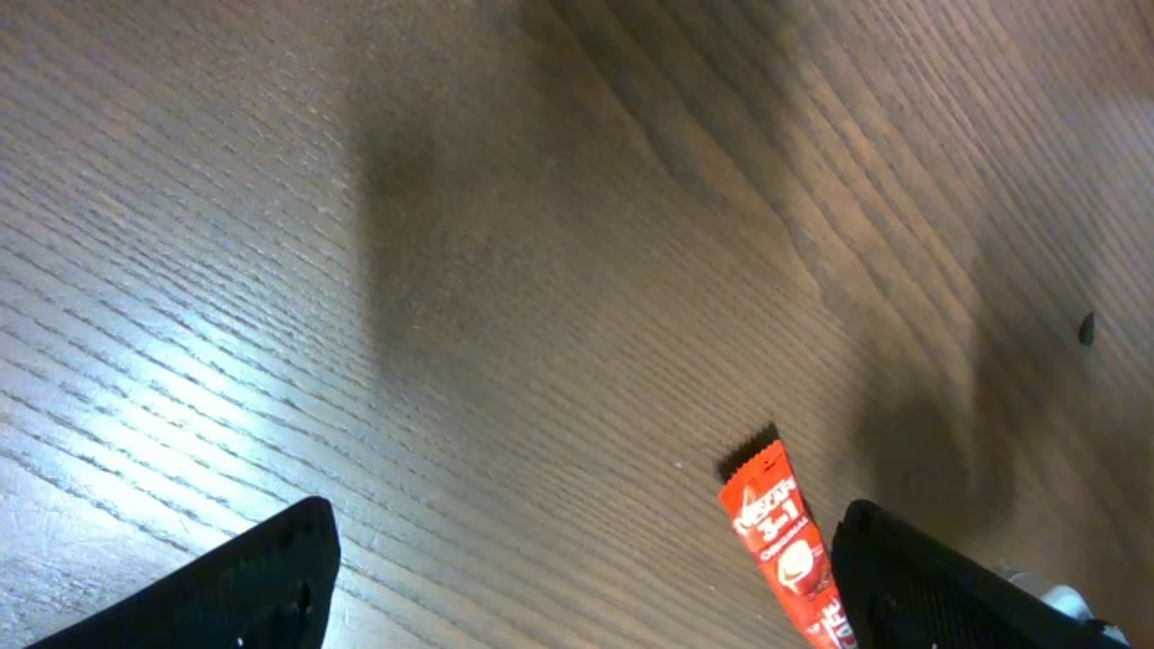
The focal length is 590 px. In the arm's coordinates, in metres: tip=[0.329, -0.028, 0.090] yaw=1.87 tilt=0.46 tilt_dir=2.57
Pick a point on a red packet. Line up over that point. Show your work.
Red packet: at (776, 525)
Spot straight below the gripper: (467, 379)
Error right in the picture ≈ 0.125 m
Error up in the picture ≈ -0.071 m
Picture right, in the arm's axes = (cos(yaw), sin(yaw)) = (cos(1.87), sin(1.87)) = (-0.295, 0.956)
Picture up, in the arm's axes = (-sin(yaw), cos(yaw)) = (-0.956, -0.295)
Move = error right × picture right + error up × picture up = 0.125 × (-0.295, 0.956) + (-0.071) × (-0.956, -0.295) = (0.031, 0.140) m
Target = tip + move = (0.329, -0.028) + (0.031, 0.140) = (0.360, 0.112) m
Length of the move = √(0.031² + 0.140²) = 0.143 m
Already lined up (within 0.02 m)? 0.143 ≥ 0.02, so no
